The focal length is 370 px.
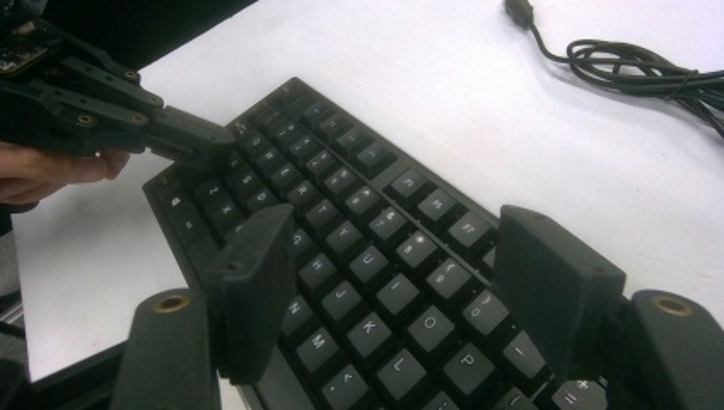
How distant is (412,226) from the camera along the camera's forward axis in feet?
0.552

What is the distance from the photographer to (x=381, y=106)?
0.828 feet

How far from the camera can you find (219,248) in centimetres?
19.0

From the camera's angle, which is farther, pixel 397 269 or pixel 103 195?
pixel 103 195

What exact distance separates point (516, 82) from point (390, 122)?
0.084m

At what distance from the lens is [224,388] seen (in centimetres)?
16.4

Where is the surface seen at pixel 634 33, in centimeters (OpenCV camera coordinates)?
(17.6, -11.0, 23.7)

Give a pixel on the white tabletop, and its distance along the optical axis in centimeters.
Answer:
(410, 77), 26.4 centimeters

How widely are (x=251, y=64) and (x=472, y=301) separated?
282 millimetres

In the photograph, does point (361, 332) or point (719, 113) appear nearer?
point (361, 332)

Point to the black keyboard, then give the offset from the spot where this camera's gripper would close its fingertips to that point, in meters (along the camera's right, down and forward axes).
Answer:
(359, 248), offset (-0.010, 0.013, 0.057)

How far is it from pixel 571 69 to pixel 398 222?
0.161 meters

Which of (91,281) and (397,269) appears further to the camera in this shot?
(91,281)

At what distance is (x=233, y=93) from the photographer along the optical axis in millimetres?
306

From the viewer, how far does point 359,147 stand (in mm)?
204

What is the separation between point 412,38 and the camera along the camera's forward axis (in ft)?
0.957

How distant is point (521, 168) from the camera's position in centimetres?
19.7

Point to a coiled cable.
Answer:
(632, 69)

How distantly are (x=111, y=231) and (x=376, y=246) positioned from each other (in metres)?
0.186

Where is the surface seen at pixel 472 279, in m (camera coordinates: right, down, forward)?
(0.043, 0.029, 0.145)
